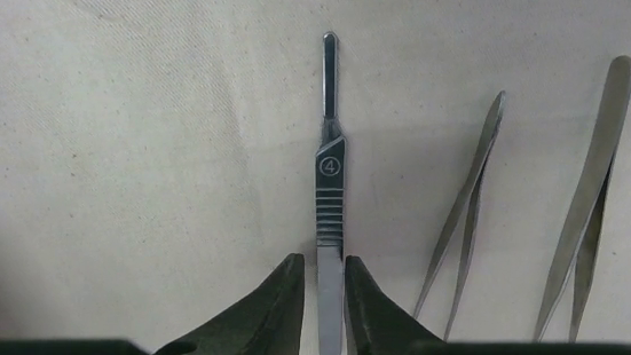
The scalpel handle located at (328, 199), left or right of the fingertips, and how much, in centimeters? right 0.2
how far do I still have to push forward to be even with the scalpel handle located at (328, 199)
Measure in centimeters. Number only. 1.0
